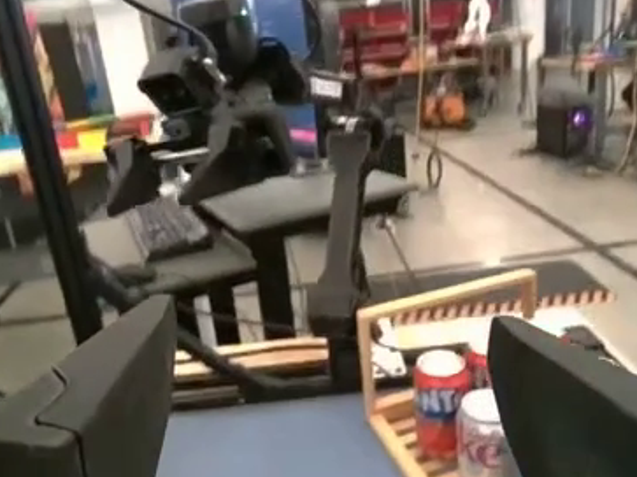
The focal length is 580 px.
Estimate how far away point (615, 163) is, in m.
4.638
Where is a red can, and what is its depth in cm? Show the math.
Position in the image: (443, 381)
Edge pixels: (442, 351), (442, 456)
Apparent span = 456 - 351 = 105 px
True span: about 12.4 cm
Depth = focal length * true span / apparent span = 580 * 12.4 / 105 = 68.5 cm
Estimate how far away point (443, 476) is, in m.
0.666
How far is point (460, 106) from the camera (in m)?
5.642
